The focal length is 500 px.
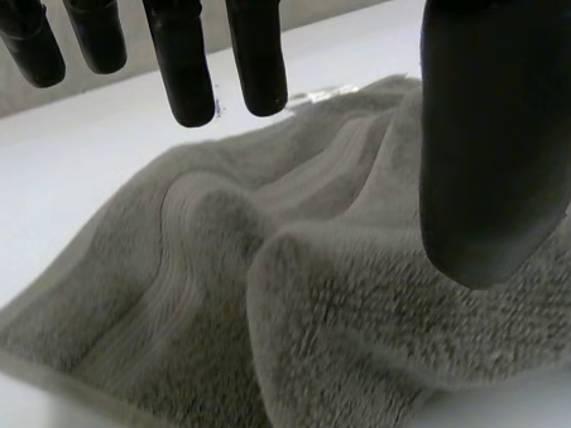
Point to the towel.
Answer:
(229, 287)

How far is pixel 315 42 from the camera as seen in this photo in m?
0.65

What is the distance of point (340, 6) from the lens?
0.76 meters

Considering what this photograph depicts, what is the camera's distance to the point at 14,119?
0.61 metres

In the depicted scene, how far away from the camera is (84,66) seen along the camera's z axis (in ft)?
2.10

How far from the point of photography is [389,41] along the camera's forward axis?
60.7 cm

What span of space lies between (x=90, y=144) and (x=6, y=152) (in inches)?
4.11

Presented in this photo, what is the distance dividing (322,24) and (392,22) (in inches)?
4.18

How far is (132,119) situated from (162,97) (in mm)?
64

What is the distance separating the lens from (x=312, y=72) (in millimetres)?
550

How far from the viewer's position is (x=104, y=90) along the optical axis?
0.65m

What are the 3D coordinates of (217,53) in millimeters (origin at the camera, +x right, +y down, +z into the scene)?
(-97, -229, 701)

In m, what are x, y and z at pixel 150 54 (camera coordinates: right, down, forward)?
(-0.186, -0.220, 0.672)

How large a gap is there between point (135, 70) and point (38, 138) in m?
0.20

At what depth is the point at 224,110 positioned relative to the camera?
1.609 feet
